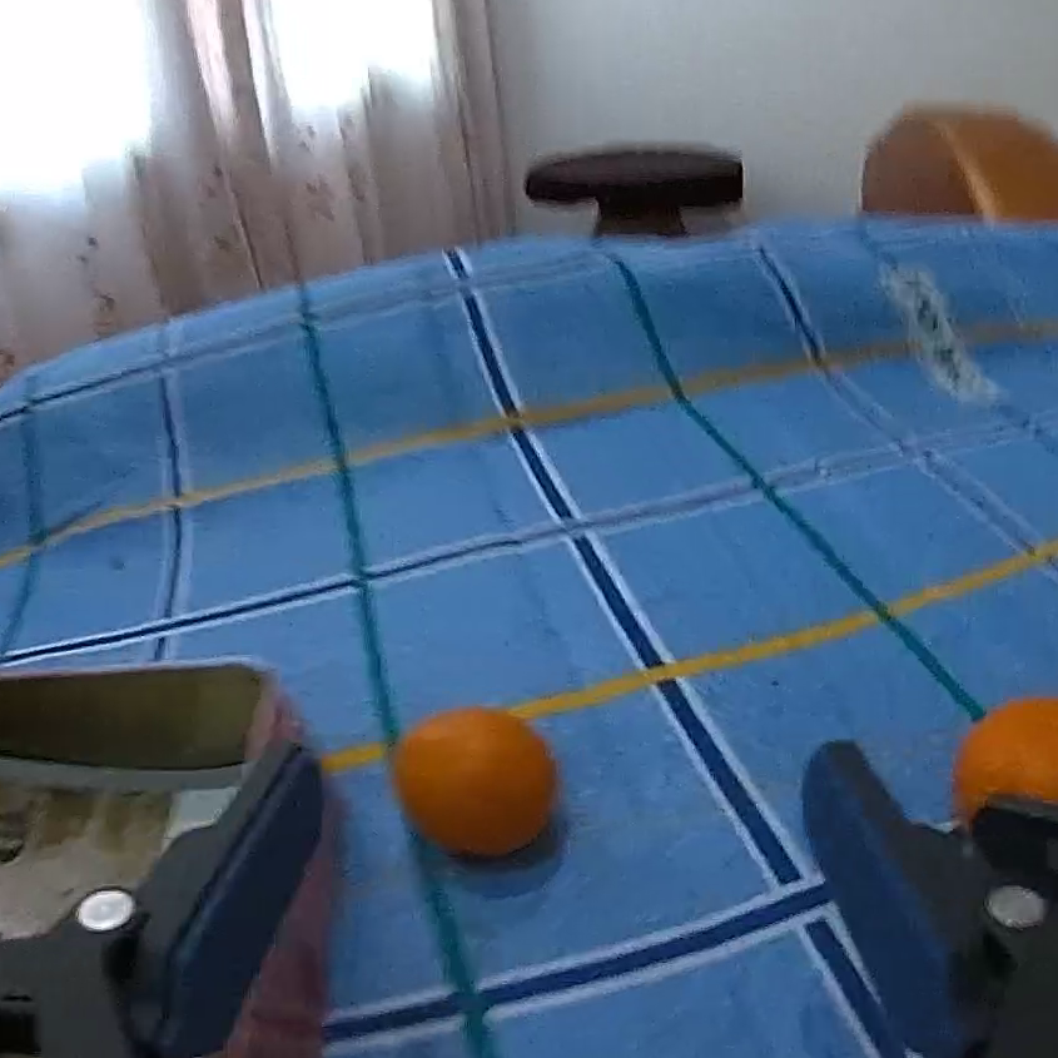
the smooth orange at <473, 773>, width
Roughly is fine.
Roughly 4cm.

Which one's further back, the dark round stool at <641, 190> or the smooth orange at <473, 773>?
The dark round stool.

